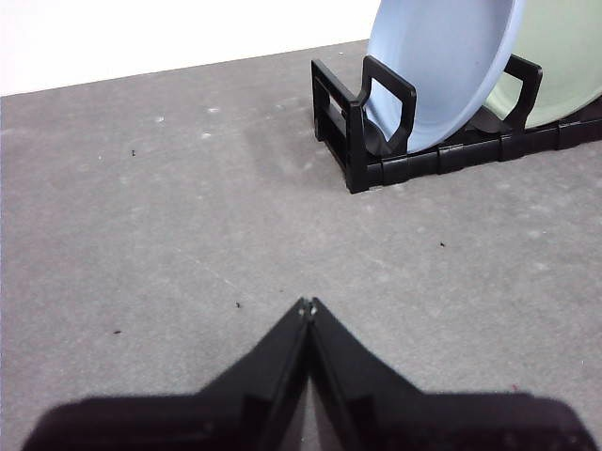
* **the point at 124,18 depth:** 61.7 cm.
* **the point at 114,57 distance to camera:** 64.0 cm.
* **farther from lens, the point at 221,191 or the point at 256,341:** The point at 221,191.
